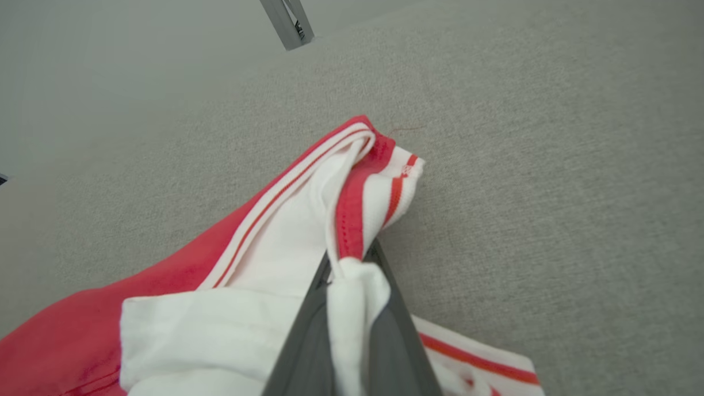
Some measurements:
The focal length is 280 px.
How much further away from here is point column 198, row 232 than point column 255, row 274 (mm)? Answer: 52 millimeters
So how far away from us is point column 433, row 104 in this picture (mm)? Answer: 195 millimeters
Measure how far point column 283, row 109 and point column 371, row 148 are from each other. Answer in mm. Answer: 134 millimeters
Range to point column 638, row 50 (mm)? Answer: 176 millimeters
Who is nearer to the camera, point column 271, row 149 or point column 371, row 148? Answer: point column 371, row 148
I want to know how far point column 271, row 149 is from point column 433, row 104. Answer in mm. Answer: 119 millimeters
